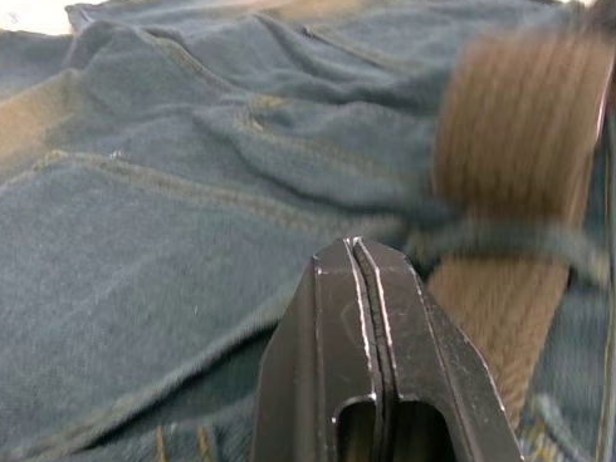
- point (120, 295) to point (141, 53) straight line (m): 0.20
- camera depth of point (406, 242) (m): 0.16
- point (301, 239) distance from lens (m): 0.18
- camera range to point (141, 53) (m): 0.30
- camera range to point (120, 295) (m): 0.16
